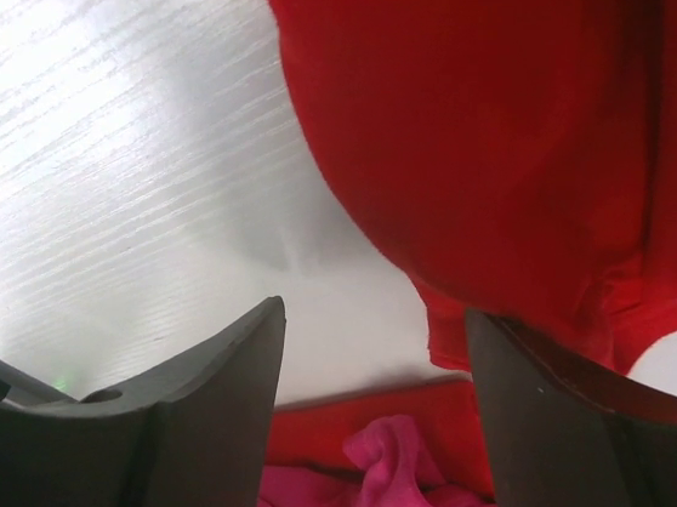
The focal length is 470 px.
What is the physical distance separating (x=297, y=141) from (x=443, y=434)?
0.14 metres

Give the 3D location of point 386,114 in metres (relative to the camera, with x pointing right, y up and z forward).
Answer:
(0.011, 0.032, 0.104)

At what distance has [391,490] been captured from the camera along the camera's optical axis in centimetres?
17.3

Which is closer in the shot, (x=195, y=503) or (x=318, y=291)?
(x=195, y=503)

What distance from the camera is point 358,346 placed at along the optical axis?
18.7cm

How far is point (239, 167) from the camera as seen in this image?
129mm

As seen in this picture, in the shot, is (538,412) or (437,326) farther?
(437,326)

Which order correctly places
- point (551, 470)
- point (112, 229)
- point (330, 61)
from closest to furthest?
point (551, 470) → point (330, 61) → point (112, 229)

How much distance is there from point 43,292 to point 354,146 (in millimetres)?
142

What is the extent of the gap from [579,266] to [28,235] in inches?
7.00

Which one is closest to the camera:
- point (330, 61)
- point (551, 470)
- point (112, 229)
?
point (551, 470)

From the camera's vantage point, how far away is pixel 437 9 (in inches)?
3.40

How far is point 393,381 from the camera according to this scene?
204mm

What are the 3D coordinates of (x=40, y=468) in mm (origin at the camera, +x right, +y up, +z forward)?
(-30, -21, 43)

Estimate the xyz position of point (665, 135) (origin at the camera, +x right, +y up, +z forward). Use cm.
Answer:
(7.5, 2.7, 10.0)

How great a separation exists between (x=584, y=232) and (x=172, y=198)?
12.0 cm

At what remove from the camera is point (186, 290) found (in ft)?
0.55

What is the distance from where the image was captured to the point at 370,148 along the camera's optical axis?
0.11 m

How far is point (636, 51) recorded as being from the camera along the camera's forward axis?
0.09 meters

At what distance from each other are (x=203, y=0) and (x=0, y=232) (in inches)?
4.42

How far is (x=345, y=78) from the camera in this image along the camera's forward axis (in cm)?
10.0

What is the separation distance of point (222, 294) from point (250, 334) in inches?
2.38

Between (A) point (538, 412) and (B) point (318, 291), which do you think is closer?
(A) point (538, 412)
